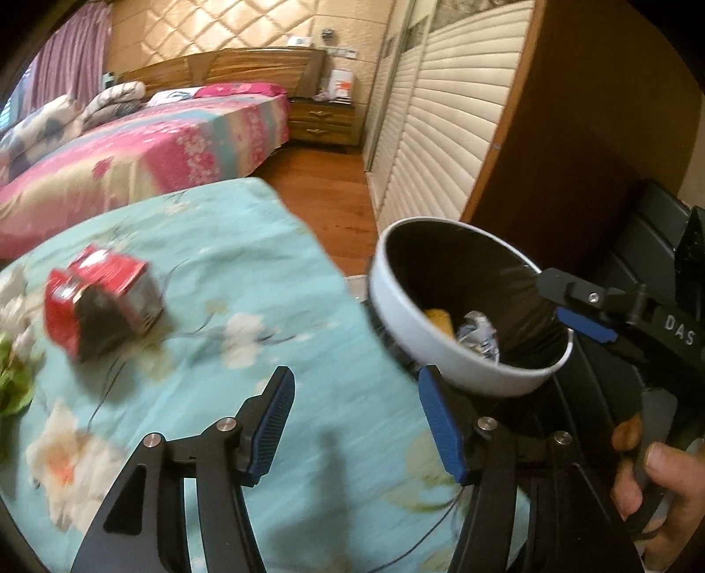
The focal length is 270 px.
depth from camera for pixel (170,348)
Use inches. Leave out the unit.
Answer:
5.9
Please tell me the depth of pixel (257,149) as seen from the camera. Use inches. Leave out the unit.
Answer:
45.1
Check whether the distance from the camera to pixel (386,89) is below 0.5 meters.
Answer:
no
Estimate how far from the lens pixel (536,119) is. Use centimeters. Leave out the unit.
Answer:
27.7
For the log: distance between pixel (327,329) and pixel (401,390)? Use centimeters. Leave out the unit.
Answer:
6.0
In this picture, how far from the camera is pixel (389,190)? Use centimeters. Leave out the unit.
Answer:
103.7
